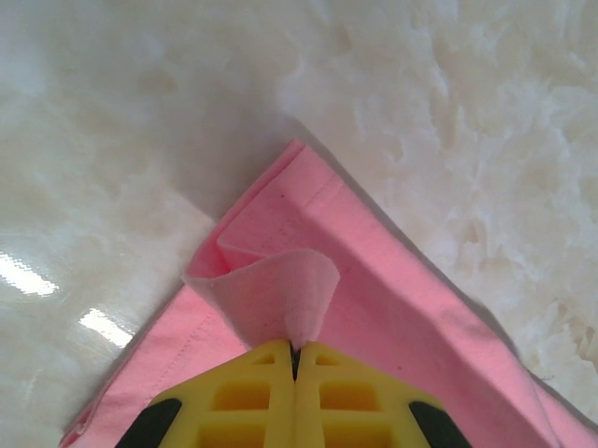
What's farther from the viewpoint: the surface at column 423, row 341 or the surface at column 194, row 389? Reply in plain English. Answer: Of the surface at column 423, row 341 and the surface at column 194, row 389, the camera is farther from the surface at column 423, row 341.
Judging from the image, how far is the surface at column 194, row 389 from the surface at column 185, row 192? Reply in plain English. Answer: Measured point to point, the surface at column 194, row 389 and the surface at column 185, row 192 are 9.8 centimeters apart.
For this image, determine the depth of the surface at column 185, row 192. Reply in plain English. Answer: The distance between the camera and the surface at column 185, row 192 comes out to 15.1 centimeters.
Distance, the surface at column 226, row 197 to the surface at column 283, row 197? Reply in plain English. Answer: The distance of the surface at column 226, row 197 from the surface at column 283, row 197 is about 2.4 centimeters.
